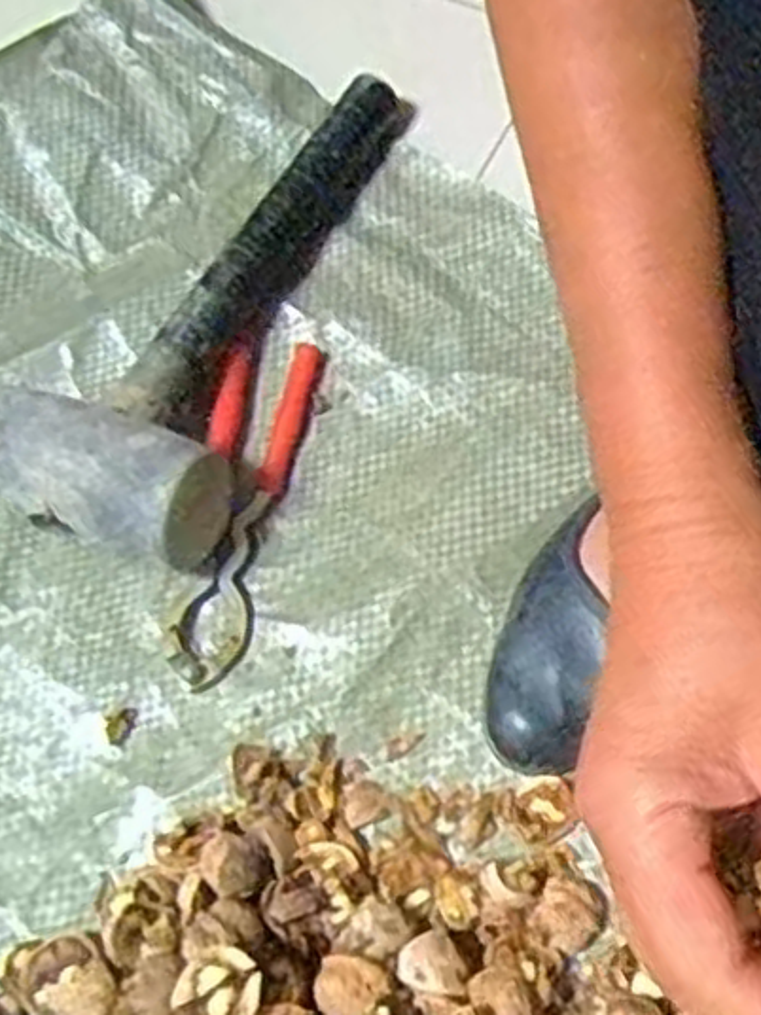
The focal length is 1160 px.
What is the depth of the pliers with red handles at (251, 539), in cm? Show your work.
Edge pixels: (295, 340), (197, 694)
True span ≈ 17.2 cm
Apparent span = √((295 - 197)² + (694 - 340)²) = 367 px
Depth = focal length × true span / apparent span = 1160 × 17.2 / 367 = 54.4 cm
